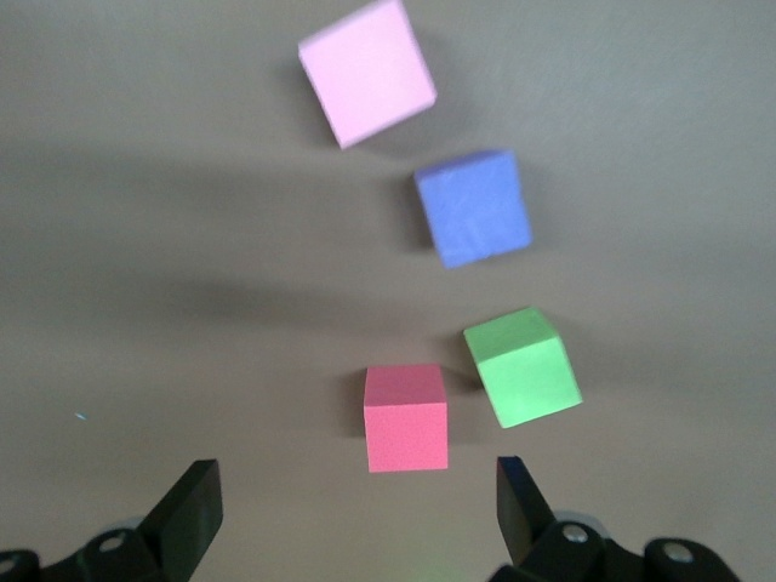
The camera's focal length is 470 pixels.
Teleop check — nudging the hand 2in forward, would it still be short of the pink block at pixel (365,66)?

Yes.

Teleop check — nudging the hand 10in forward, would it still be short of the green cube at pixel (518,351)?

No.

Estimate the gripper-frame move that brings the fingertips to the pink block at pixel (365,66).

It's 0.002m left, 0.175m up and 0.120m forward in the gripper's frame.

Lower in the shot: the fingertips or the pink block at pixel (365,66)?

In the shot, the fingertips appear lower than the pink block at pixel (365,66).

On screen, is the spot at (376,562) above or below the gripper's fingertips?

In the photo, the spot at (376,562) is below the gripper's fingertips.

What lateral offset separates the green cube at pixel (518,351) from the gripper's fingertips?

About 0.100m right.

